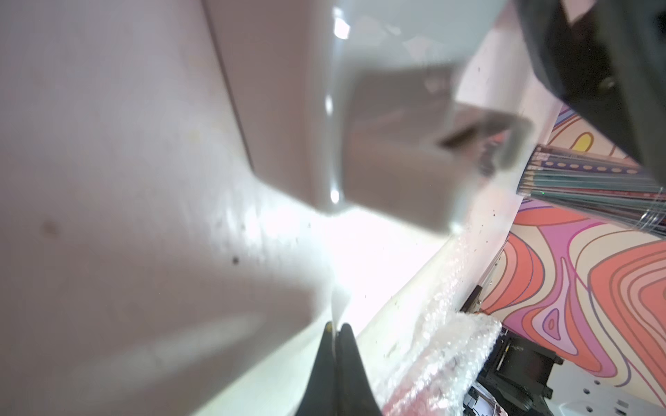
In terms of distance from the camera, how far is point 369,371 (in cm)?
16.7

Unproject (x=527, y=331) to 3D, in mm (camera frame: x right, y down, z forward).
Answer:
(542, 332, 648)

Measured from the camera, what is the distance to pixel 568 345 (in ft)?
1.917

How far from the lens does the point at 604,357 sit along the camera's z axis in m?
0.539

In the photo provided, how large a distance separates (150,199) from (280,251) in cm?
3.6

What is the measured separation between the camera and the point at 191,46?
0.038m

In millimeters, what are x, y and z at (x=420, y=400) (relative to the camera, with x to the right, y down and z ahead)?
(75, 157, 199)

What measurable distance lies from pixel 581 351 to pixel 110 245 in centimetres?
89.7

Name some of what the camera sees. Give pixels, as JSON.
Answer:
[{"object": "clear tape strip", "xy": [339, 303]}]

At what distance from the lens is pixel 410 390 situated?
0.639 feet

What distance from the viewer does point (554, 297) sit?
1.880 feet

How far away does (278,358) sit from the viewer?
0.091 meters

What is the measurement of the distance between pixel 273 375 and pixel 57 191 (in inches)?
3.50

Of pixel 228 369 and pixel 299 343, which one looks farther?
pixel 299 343

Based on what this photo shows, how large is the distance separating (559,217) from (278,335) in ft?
2.224

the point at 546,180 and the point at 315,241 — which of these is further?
the point at 546,180

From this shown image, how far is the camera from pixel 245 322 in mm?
72
